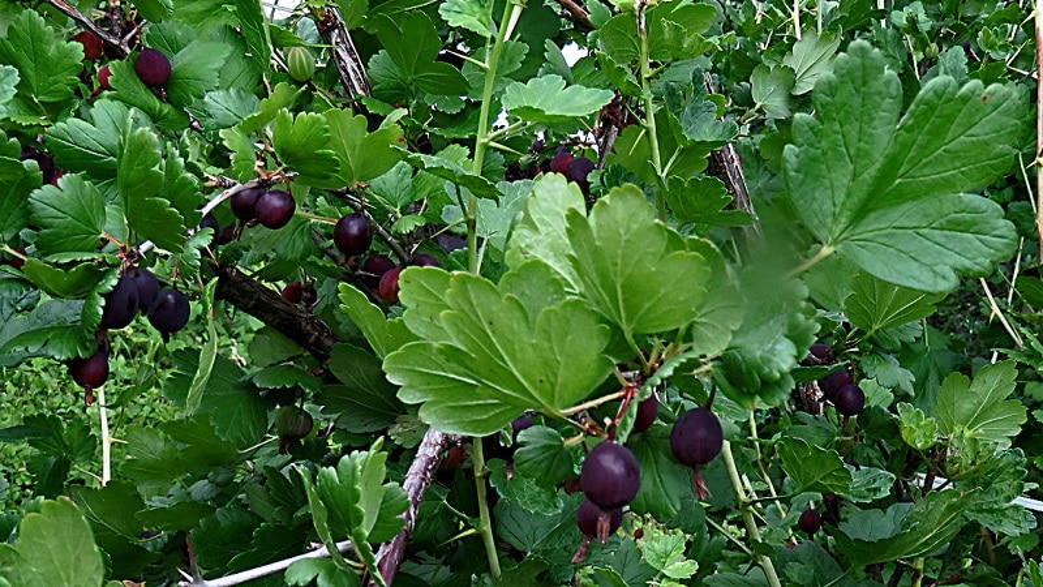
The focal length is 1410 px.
<question>How wide is the green leaf at column 904, row 172 from the gripper's point of view? Give it in inches. Roughly is fine. Return JSON.</question>
<answer>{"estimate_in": 2}</answer>
<question>Between the berry cluster at column 837, row 384 and the dark purple gooseberry at column 610, row 475, what's the distance? Give it in inches. Roughly is fine. Return JSON.</question>
<answer>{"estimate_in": 7}</answer>
<question>Which is the more faraway one, the dark purple gooseberry at column 610, row 475 or the berry cluster at column 837, row 384? Return JSON.</question>
<answer>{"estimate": "berry cluster"}</answer>
<question>Along whichever side is longest, how long is the berry cluster at column 837, row 384? Give it in inches. Roughly is fine. Return JSON.</question>
<answer>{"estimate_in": 1}</answer>
<question>I want to know how far the green leaf at column 904, row 172 is from the camera. Give it in inches. Roughly is fine. Return JSON.</question>
<answer>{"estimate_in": 11}</answer>
